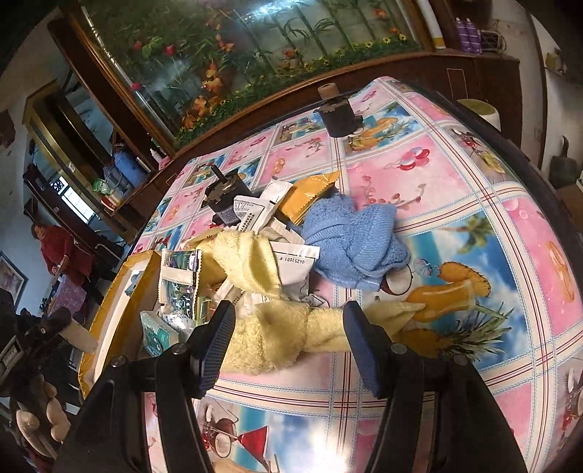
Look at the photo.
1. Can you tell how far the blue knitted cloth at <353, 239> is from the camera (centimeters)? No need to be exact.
16
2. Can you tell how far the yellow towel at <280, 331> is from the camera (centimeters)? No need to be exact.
14
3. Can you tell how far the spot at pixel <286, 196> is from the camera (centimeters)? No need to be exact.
24
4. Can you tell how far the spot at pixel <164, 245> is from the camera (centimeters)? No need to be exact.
42
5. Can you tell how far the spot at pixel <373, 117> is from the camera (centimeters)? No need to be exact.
34
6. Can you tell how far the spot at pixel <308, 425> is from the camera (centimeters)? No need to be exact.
12
